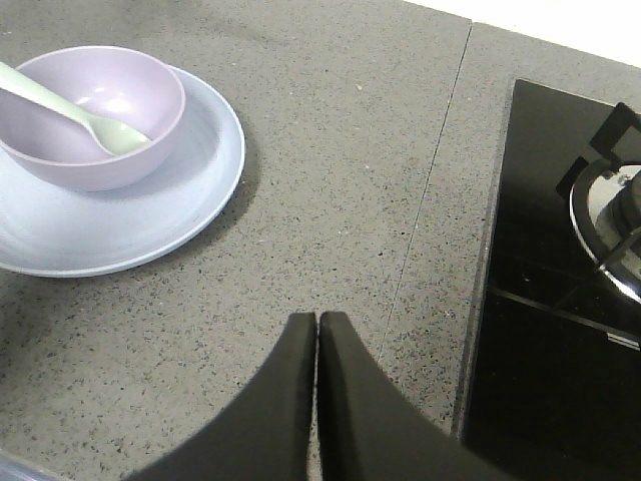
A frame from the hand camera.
Q: Work out how far the point at column 66, row 329 is from the camera's viewpoint. Use a full sentence.
A: Measured from the camera, the point at column 66, row 329 is 30.8 cm away.
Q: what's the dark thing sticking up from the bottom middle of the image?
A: probably the gripper
Q: Tell me the distance from the camera to the plate seen at column 190, row 175. Use a full sentence.
A: From the lens, the plate seen at column 190, row 175 is about 39.5 cm away.
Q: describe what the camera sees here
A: A speckled grey-brown counter with a lilac bowl and pale green utensil on a pale plate at the upper left, a black hob on the right, and a dark gripper at the bottom.
Q: is the point at column 274, row 422 behind the burner seen at column 611, row 214 depth-wise
Reply YES or NO.
A: NO.
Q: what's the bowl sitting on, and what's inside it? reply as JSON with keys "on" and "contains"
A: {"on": "plate", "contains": "pale green utensil"}
Q: farther from camera: the point at column 176, row 96 or the point at column 435, row 382? Use a full sentence.
A: Comparing the point at column 176, row 96 with the point at column 435, row 382, the object at greater depth is the point at column 176, row 96.
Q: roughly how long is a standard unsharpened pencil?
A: It's about 19 cm long.
